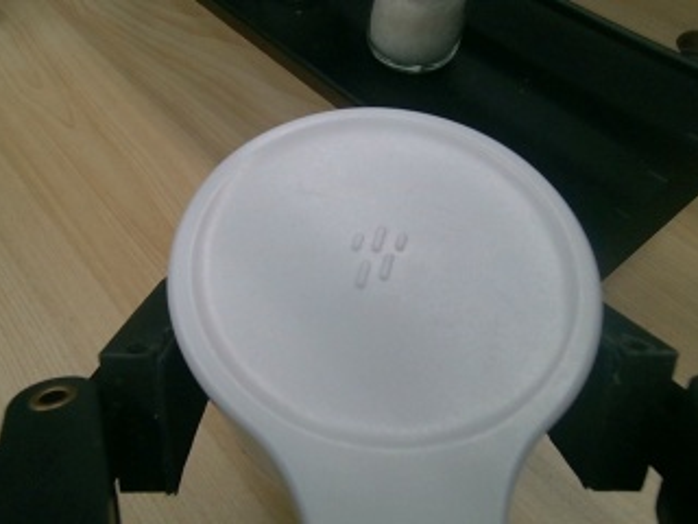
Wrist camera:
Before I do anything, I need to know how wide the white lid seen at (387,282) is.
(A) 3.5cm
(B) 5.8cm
B
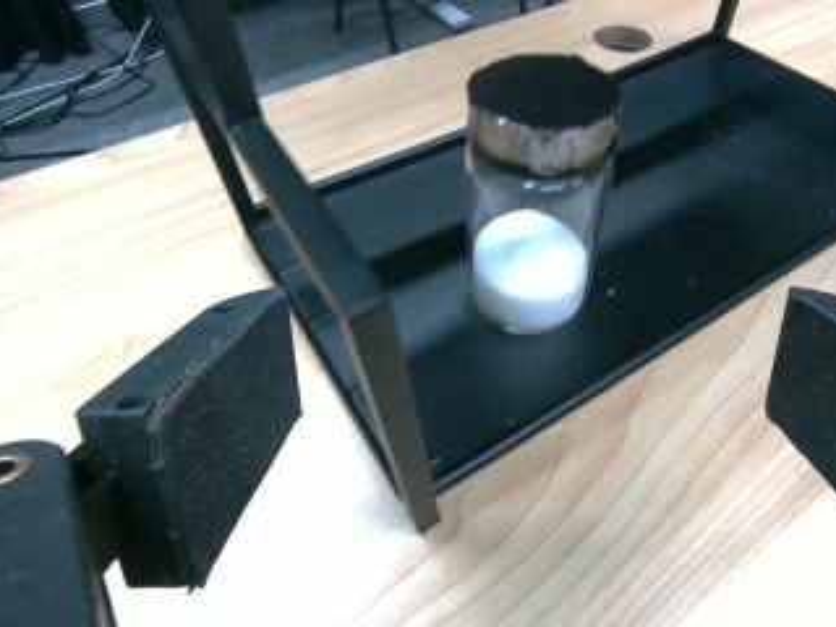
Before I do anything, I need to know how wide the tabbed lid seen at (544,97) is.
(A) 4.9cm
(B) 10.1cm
A
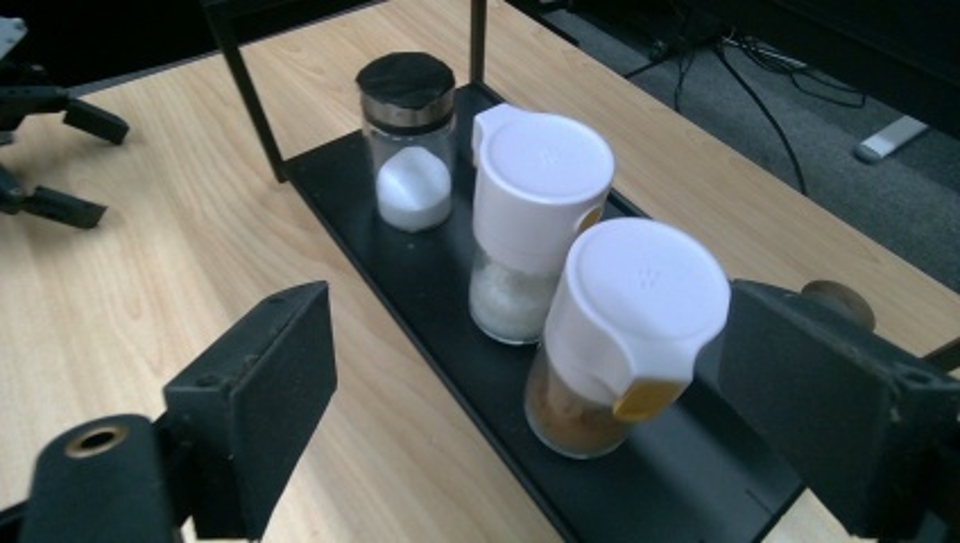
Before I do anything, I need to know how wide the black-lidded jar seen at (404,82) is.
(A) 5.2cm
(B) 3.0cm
A
